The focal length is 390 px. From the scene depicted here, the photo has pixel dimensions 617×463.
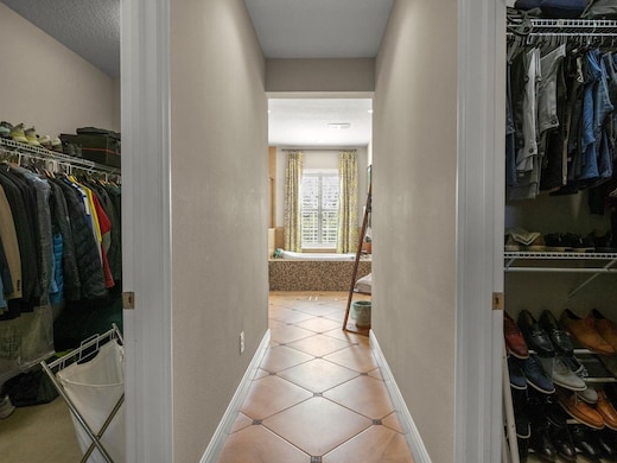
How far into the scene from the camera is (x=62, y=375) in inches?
61.4

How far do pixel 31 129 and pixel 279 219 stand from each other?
5629 mm

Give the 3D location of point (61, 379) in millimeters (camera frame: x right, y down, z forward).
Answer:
(-951, 569, 1522)

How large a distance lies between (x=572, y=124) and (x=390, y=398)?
1840 mm

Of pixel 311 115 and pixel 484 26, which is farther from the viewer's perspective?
pixel 311 115

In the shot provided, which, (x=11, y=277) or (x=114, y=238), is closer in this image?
(x=11, y=277)

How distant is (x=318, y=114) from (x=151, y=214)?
4.53 meters

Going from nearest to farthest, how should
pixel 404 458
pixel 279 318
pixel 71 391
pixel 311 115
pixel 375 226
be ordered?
1. pixel 71 391
2. pixel 404 458
3. pixel 375 226
4. pixel 279 318
5. pixel 311 115

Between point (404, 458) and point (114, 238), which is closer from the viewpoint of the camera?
point (404, 458)

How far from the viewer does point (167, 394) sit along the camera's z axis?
1324 mm

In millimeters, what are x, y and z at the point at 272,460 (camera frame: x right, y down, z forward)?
(-173, 1106, 1882)

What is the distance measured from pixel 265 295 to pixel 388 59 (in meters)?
2.14

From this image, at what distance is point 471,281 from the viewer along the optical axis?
50.0 inches

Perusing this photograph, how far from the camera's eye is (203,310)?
1.70 m

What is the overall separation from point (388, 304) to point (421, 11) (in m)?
1.80

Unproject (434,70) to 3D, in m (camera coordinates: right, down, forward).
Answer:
(0.53, -0.67, 1.60)

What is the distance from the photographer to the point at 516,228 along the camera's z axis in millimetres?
1956

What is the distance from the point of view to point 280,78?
3470 millimetres

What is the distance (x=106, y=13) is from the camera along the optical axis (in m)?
2.74

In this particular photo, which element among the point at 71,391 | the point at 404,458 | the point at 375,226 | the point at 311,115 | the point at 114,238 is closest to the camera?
the point at 71,391

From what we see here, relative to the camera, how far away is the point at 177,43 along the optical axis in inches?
55.7

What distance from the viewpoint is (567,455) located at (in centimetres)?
179

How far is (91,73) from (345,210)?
5245 mm
